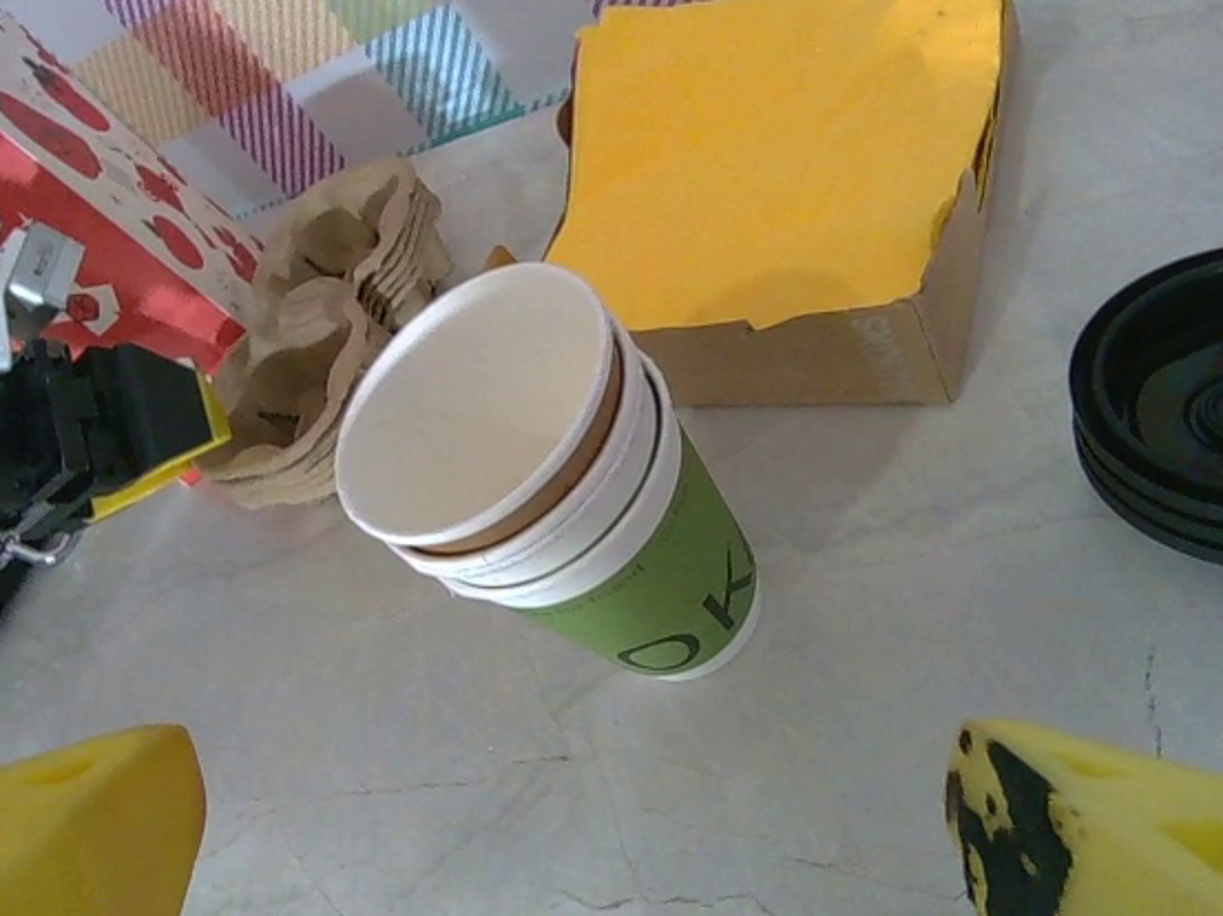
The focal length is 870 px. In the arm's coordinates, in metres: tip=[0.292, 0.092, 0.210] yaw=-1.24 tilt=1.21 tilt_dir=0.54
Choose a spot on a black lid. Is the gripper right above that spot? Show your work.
Black lid: pixel (1175, 359)
Going straight down, the gripper lands: below the image
Gap right in the image: about 0.116 m
Gap up in the image: about 0.149 m
Image right, in the arm's axes = (cos(yaw), sin(yaw)) = (cos(-1.24), sin(-1.24)) = (0.325, -0.946)
Image up, in the arm's axes = (-sin(yaw), cos(yaw)) = (0.946, 0.325)
Move = gap right * image right + gap up * image up = 0.116 * (0.325, -0.946) + 0.149 * (0.946, 0.325) = (0.179, -0.061) m
New position = tip + move = (0.292, 0.092) + (0.179, -0.061) = (0.471, 0.031) m
Length of the move = sqrt(0.179^2 + (-0.061)^2) = 0.189 m
Lined up (within 0.02 m)? 0.189 >= 0.02, so no
